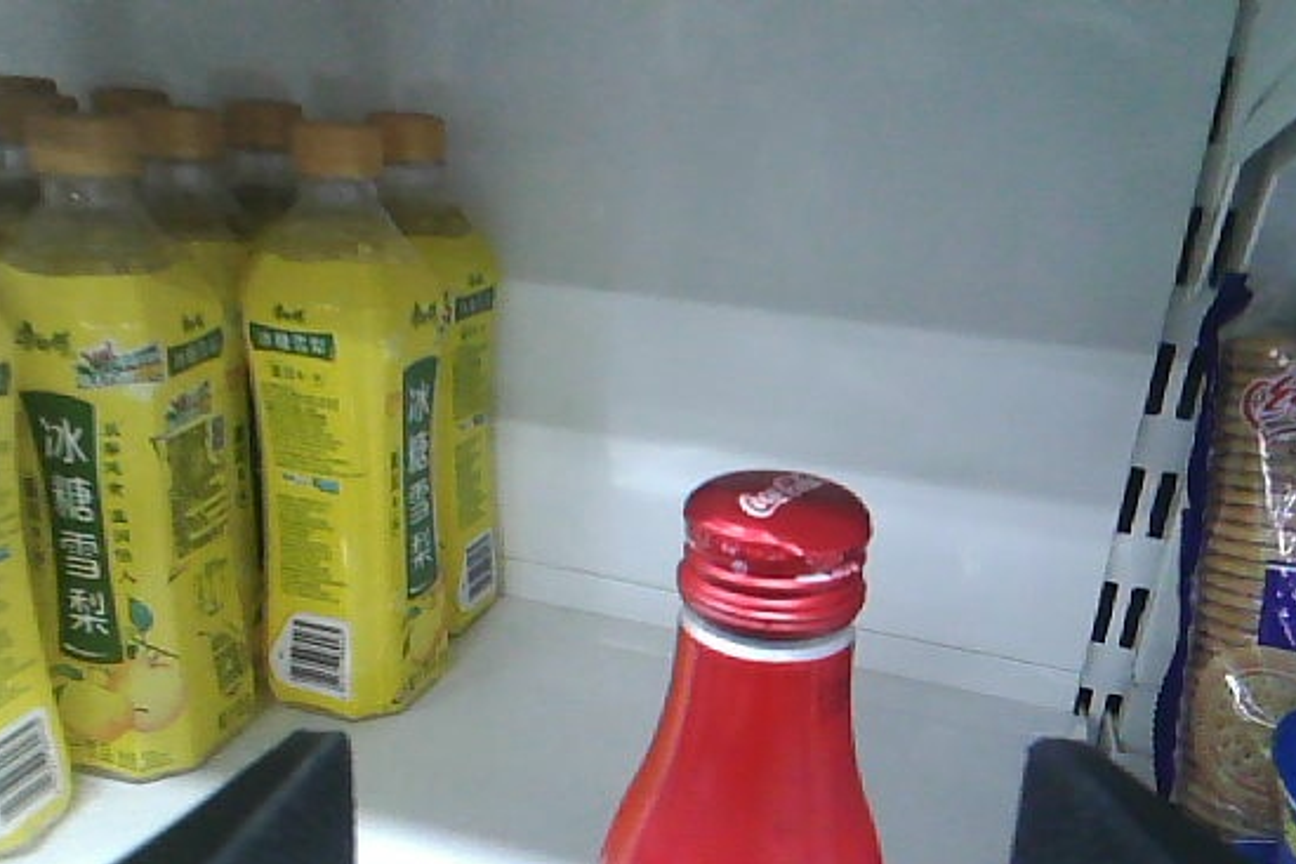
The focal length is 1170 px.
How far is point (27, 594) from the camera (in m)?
0.355
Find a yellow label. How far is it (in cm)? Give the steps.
Pixel: (144, 622)
Opposite edges: (108, 276), (177, 770)
Size in the image = sqrt((177 - 108)^2 + (770 - 276)^2) = 499 px
Real size ≈ 16.6 cm
Depth = focal length * real size / size in the image = 1170 * 16.6 / 499 = 38.9 cm
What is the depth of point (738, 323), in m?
0.476
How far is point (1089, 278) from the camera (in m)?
0.429
